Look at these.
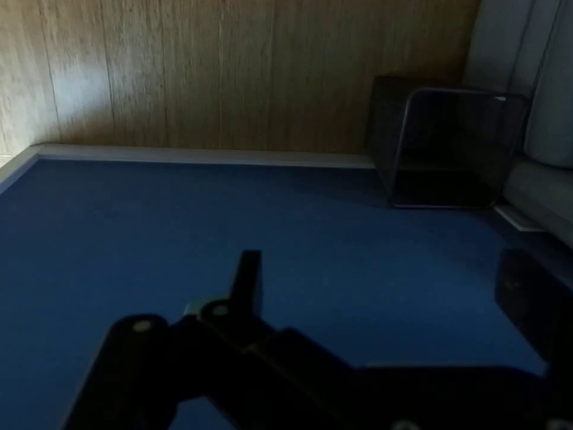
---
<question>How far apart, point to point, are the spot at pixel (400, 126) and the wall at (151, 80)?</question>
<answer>62.5 centimetres</answer>
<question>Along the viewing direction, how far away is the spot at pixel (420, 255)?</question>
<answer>78.9 centimetres</answer>
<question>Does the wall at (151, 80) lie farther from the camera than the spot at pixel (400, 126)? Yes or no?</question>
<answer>yes</answer>
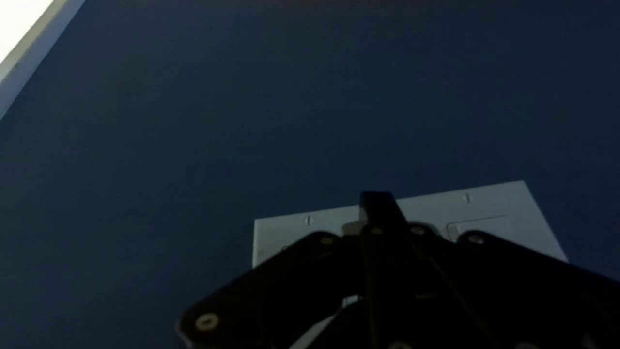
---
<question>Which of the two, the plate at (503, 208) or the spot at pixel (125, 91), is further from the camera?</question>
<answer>the spot at pixel (125, 91)</answer>
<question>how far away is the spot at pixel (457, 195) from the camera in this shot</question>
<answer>21.0 centimetres</answer>
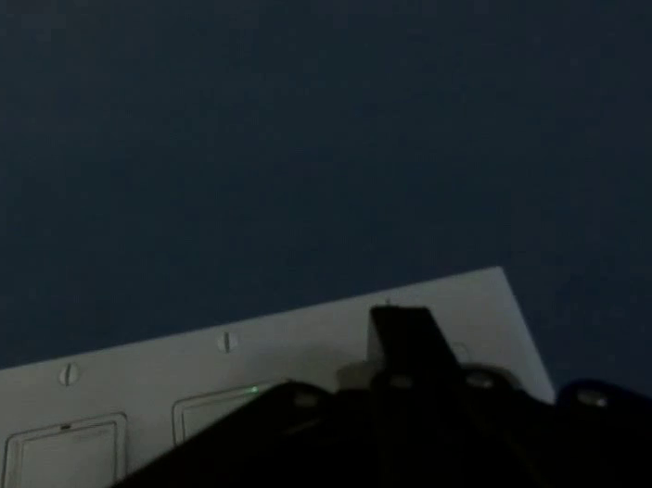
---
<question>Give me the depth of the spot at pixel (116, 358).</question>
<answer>19.4 centimetres</answer>
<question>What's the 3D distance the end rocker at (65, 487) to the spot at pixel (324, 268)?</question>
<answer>9.6 centimetres</answer>
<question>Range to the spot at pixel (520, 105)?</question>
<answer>24.0 centimetres</answer>
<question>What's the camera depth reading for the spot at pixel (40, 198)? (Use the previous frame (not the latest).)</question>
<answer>28.9 centimetres</answer>
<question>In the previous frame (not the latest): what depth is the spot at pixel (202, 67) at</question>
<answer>35.6 centimetres</answer>
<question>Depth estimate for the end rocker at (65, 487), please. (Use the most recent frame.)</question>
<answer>17.2 centimetres</answer>
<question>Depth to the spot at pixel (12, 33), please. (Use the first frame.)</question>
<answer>102.5 centimetres</answer>
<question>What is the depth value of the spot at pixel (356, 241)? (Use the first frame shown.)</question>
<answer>81.8 centimetres</answer>
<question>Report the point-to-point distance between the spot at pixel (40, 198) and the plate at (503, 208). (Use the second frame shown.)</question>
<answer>33.9 centimetres</answer>
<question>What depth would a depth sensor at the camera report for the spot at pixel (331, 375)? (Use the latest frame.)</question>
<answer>18.6 centimetres</answer>
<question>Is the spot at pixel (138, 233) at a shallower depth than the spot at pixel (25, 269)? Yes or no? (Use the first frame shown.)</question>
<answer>no</answer>
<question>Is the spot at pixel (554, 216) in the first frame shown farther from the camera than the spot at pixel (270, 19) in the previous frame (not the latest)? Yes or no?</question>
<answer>yes</answer>
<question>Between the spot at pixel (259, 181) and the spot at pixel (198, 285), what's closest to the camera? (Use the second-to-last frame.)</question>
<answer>the spot at pixel (198, 285)</answer>
